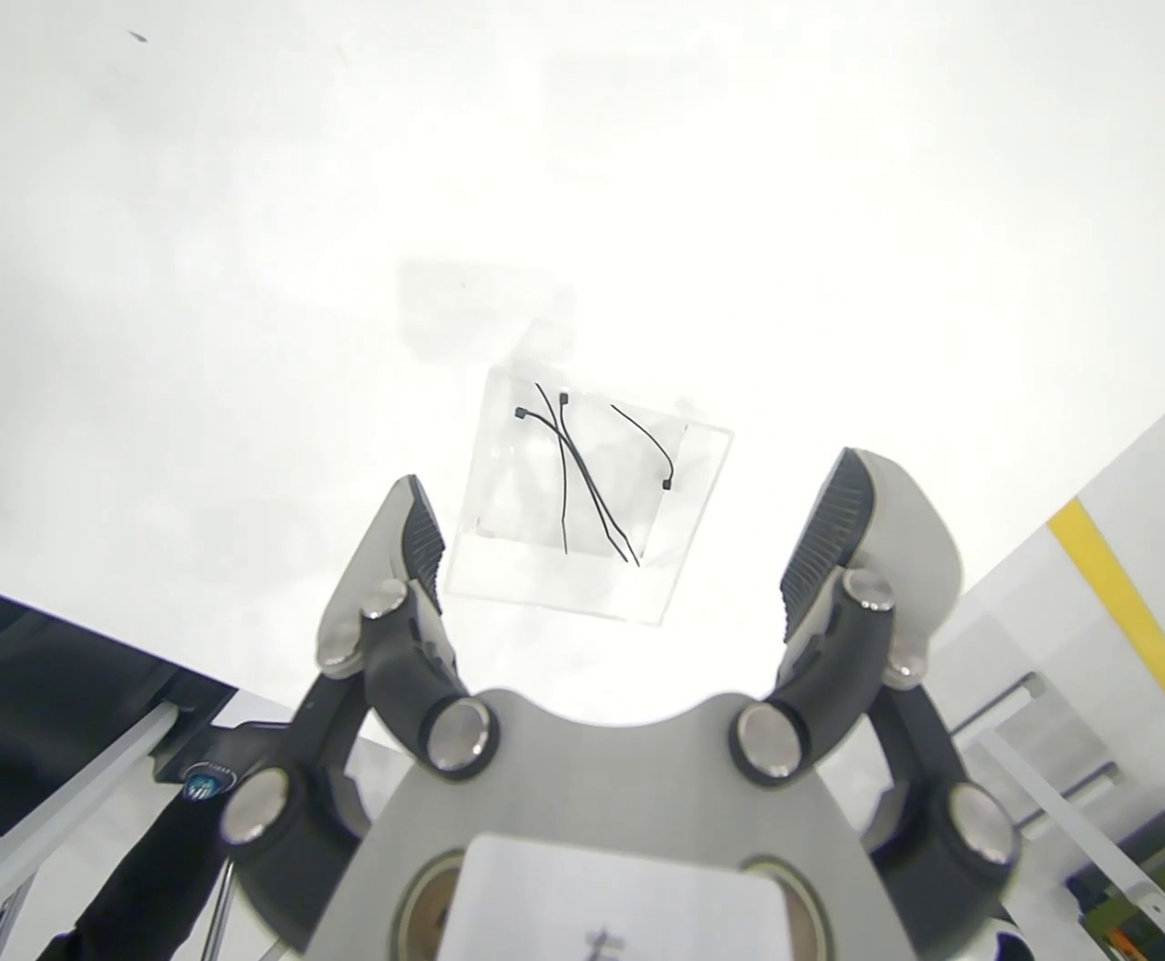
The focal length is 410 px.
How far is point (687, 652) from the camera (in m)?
0.242
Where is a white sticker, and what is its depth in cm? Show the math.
Position in the image: (528, 899)
Edges: (454, 897), (783, 897)
Size in pixels = 783 - 454 = 329 px
True size ≈ 3.5 cm
Distance = focal length * true size / size in pixels = 410 * 3.5 / 329 = 4.4 cm
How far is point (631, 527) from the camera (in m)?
0.210
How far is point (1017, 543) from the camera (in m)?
0.244
